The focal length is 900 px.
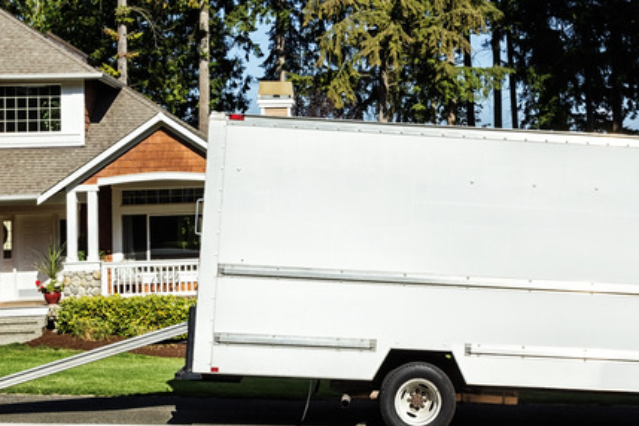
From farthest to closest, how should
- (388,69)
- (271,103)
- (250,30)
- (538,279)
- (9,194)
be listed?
(250,30), (388,69), (9,194), (271,103), (538,279)

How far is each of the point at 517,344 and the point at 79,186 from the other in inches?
590

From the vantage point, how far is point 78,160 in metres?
23.7

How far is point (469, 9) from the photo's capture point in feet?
94.9

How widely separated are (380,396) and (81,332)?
11.4 meters

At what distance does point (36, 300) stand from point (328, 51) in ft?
37.8

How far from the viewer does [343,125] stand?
30.8 ft

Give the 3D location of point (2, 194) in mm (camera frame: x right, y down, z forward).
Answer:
(-7726, -464, 22537)

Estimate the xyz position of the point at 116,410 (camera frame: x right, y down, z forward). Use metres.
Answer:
(-2.43, 2.38, 11.09)

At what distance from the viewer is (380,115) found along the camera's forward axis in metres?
29.5

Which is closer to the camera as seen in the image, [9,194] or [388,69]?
[9,194]

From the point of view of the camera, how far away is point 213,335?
30.5 feet

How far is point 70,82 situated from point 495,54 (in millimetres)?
19401

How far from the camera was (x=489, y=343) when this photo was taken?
917 cm

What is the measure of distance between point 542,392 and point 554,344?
1326mm

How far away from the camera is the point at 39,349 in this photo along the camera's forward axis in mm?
18044

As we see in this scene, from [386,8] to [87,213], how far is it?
1150 centimetres

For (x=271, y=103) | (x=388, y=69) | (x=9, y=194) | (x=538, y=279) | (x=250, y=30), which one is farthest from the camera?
(x=250, y=30)

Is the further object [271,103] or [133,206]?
[133,206]

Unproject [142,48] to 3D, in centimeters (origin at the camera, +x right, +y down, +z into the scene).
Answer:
(-724, -676, 3730)

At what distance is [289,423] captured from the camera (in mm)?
10289

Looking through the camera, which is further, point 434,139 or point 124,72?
point 124,72

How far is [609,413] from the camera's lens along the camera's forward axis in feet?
36.5
